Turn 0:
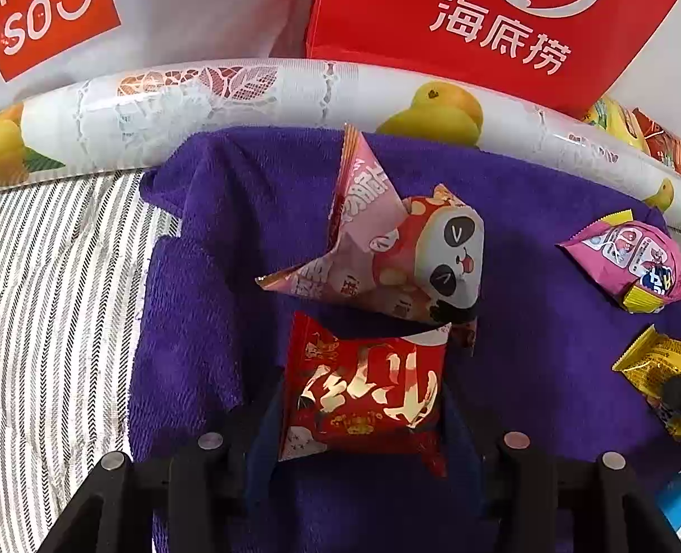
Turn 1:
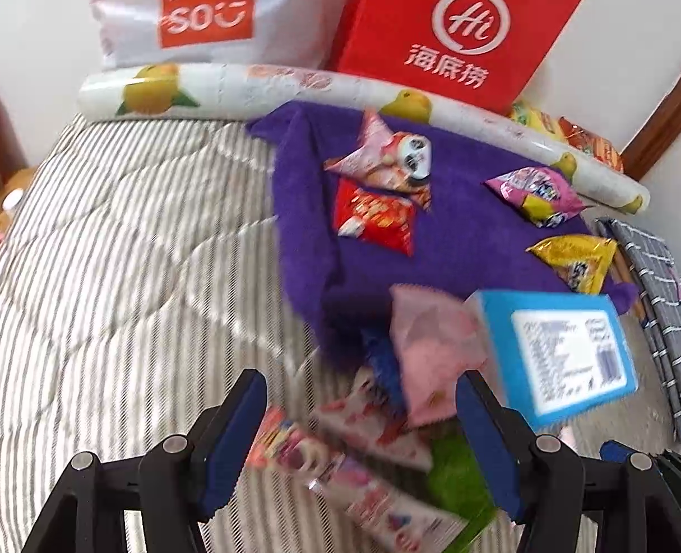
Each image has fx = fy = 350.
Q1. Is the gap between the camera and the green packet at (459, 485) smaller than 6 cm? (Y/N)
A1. N

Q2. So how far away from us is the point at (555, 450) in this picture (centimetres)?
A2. ~6.4 cm

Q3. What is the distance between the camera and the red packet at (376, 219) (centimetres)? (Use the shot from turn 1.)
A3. ~24.4 cm

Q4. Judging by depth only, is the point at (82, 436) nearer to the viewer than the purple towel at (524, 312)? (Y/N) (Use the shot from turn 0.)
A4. Y

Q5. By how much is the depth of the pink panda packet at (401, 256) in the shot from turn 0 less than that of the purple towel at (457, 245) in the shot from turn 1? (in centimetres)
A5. 17.3 cm

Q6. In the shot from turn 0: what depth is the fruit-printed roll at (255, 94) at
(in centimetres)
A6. ~13.4 cm

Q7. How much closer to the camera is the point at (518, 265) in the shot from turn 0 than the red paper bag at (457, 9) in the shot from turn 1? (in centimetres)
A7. 7.5 cm

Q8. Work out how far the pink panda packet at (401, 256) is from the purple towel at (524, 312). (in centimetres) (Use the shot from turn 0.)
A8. ~10.1 cm

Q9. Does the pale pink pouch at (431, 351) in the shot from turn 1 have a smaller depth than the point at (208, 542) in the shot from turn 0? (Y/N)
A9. N

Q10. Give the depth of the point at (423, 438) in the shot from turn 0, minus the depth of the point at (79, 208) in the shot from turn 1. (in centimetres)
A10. -11.8 cm

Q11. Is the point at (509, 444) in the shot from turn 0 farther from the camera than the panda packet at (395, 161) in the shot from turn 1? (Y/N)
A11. N

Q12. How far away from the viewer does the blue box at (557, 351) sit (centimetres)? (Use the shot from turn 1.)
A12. ~18.0 cm

